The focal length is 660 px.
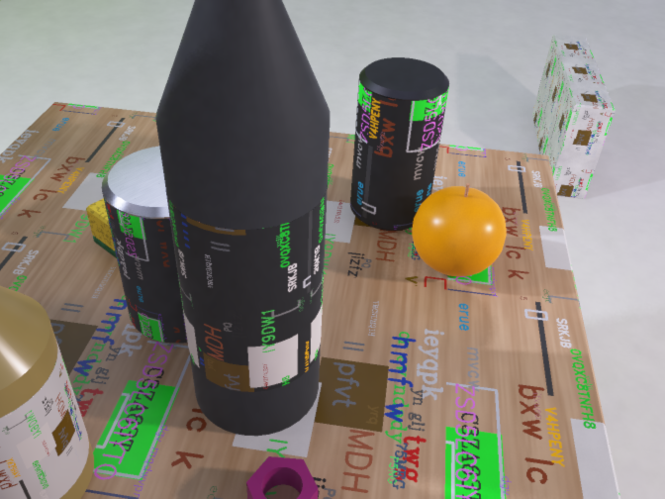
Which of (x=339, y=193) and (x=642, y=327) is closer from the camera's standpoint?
(x=339, y=193)

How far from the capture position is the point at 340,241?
0.521 meters

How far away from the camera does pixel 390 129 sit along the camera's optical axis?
1.547ft

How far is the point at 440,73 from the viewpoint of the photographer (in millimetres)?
481

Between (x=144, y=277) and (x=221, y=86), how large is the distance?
17.3 centimetres

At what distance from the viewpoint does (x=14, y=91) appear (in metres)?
2.047

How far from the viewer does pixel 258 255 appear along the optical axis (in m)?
0.294

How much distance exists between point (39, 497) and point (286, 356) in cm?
13.6

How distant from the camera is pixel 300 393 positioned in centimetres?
37.2

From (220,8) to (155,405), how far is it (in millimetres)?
243

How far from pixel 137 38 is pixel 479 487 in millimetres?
2377

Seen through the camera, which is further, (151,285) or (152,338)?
(152,338)

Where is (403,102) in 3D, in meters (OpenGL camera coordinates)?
(0.049, 0.102, -0.457)

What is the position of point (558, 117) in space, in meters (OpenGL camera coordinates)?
(0.585, 0.342, -1.704)

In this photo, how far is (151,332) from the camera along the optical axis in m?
0.421

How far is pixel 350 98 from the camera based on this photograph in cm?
210.5
